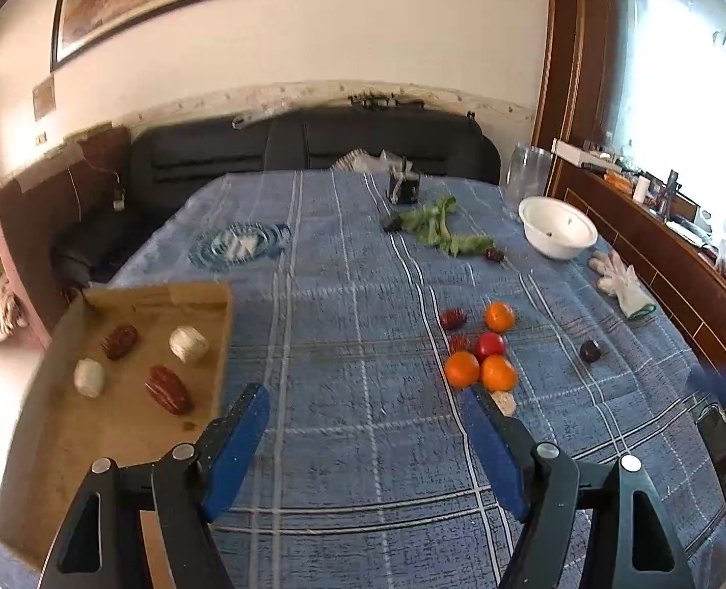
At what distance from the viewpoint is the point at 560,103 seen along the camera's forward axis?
3.346ft

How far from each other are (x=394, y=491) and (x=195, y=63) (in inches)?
74.73

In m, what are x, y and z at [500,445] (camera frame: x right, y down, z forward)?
(0.038, 0.042, 0.075)

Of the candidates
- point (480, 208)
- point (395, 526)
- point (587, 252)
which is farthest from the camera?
point (480, 208)

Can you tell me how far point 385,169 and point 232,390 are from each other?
92.2 cm

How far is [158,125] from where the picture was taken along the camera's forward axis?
125.6 centimetres

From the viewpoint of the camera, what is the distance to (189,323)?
290 mm

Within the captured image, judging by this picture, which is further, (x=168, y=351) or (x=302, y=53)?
(x=302, y=53)

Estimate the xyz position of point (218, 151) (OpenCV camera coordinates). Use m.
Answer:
(-0.666, -0.662, 1.231)

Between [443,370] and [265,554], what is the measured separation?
0.707 ft

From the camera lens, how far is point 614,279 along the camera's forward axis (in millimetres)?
376

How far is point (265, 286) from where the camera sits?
0.360 metres

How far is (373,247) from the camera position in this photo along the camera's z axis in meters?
0.441

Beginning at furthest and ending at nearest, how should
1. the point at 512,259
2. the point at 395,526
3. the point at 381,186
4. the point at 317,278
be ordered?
the point at 381,186 → the point at 512,259 → the point at 317,278 → the point at 395,526

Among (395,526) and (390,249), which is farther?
(390,249)

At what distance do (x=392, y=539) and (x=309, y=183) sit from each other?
0.637 metres

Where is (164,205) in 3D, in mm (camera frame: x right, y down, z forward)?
(-980, -447, 1281)

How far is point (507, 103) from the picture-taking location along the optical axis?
131.7cm

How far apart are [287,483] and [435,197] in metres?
0.567

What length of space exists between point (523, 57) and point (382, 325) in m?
1.759

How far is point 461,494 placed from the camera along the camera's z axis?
0.184 m

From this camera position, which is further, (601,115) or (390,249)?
(601,115)

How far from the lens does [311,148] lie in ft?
4.112
